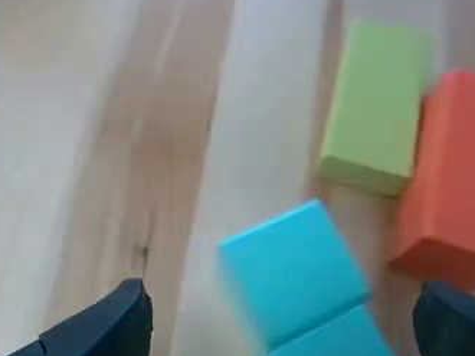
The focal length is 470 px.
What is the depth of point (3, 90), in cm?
16.9
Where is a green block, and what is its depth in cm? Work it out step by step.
Pixel: (377, 103)
Edges: (333, 97), (417, 116)
Span in pixels = sqrt((417 - 333)^2 + (116 - 97)^2) = 86 px
True span ≈ 3.0 cm
Distance from the camera = focal length * true span / span in pixels = 470 * 3.0 / 86 = 16.4 cm
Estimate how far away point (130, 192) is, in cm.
16.0
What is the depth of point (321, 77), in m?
0.186
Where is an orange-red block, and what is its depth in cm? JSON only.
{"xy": [467, 175], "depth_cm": 13.9}
